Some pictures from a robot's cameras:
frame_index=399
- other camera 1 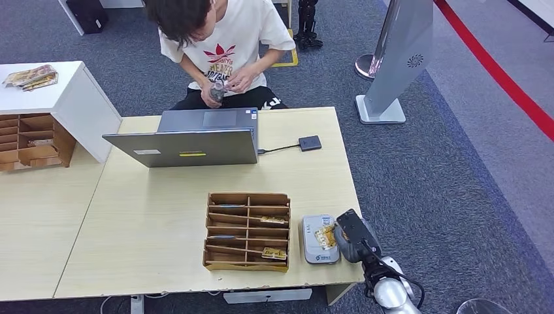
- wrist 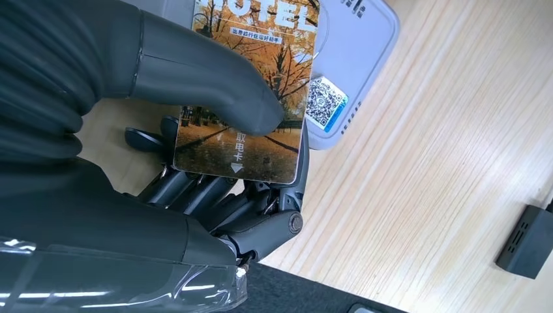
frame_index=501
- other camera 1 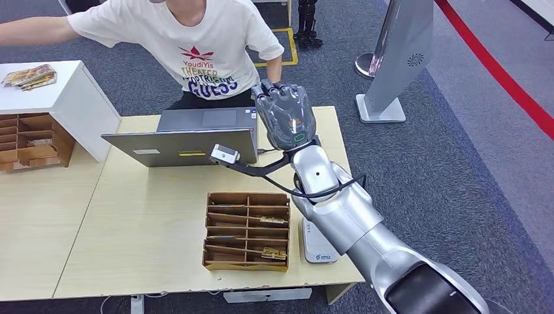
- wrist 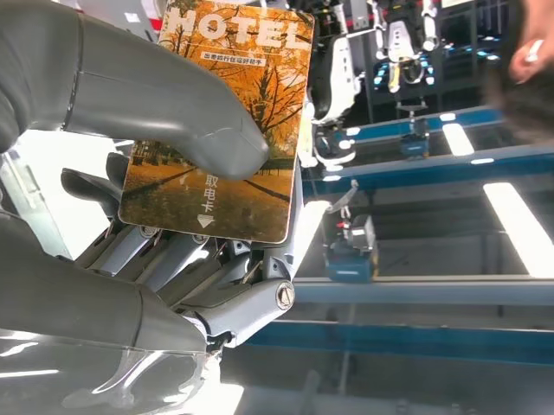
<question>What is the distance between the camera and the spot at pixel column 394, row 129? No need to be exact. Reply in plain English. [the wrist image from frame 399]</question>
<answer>9 in, roughly.</answer>
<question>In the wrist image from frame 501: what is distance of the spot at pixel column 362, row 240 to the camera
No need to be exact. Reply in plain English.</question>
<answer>Roughly 86 in.</answer>
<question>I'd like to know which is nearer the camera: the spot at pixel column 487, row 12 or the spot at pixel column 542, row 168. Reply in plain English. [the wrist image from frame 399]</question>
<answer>The spot at pixel column 487, row 12 sits closer.</answer>
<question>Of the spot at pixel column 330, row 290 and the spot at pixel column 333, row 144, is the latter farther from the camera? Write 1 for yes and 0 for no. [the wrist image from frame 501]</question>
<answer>0</answer>
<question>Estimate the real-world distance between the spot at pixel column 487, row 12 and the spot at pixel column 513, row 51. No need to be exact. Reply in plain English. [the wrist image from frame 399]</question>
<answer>~2 in</answer>
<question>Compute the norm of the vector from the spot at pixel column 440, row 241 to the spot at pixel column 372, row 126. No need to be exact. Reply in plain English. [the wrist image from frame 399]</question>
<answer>Looks like 6 in.</answer>
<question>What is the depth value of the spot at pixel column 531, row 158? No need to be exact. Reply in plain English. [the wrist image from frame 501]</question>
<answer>Approximately 143 in.</answer>
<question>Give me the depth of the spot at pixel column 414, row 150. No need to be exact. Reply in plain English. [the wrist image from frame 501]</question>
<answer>Depth: 165 in.</answer>
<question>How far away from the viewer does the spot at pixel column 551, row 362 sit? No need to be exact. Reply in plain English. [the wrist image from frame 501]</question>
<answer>Roughly 70 in from the viewpoint.</answer>
